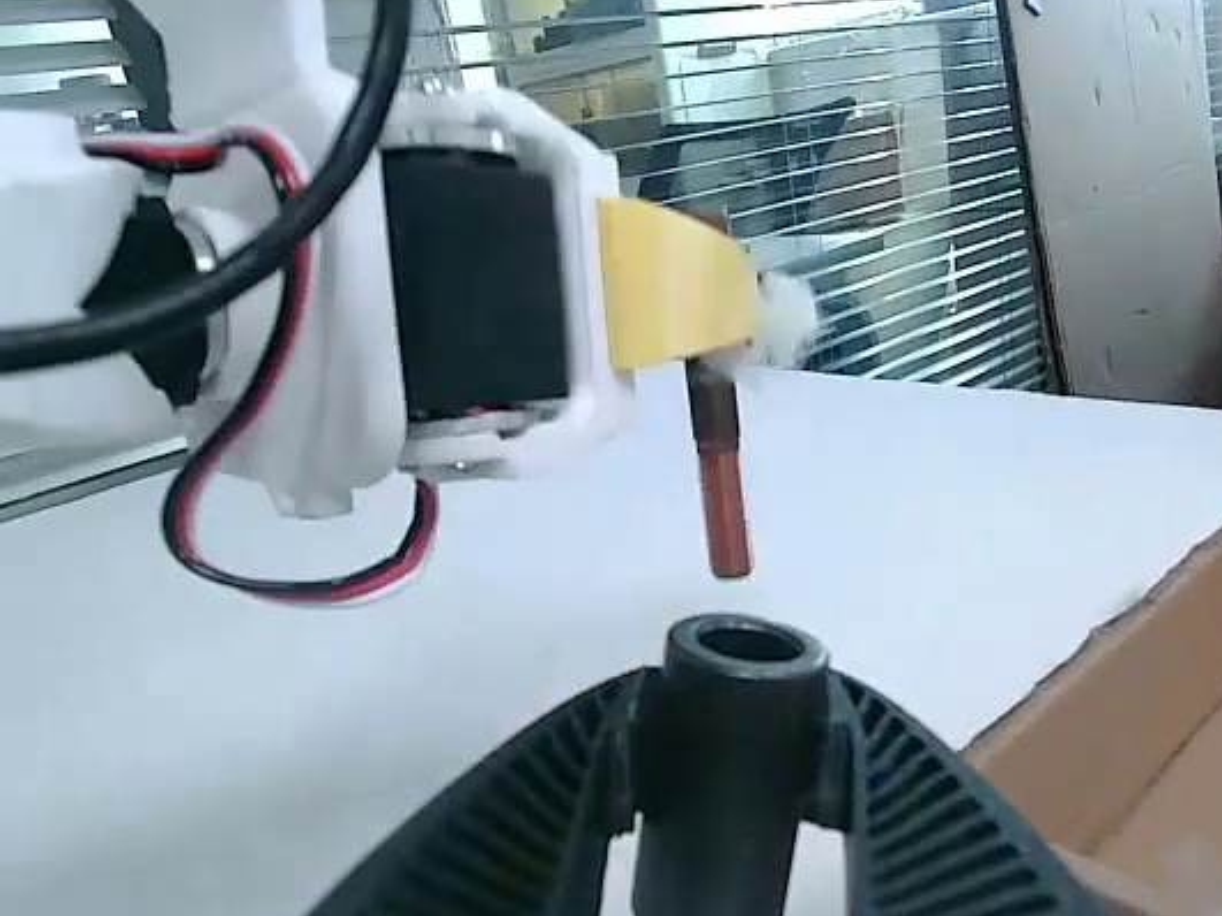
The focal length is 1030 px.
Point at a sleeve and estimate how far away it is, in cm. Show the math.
Location: (728, 834)
Endpoints: (634, 785), (815, 785)
Apparent size = 815 - 634 = 181 px
True size ~ 2.1 cm
Distance = focal length * true size / apparent size = 1030 * 2.1 / 181 = 12.0 cm
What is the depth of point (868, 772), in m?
0.106
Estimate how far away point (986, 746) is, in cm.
17.9
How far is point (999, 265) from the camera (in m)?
1.165
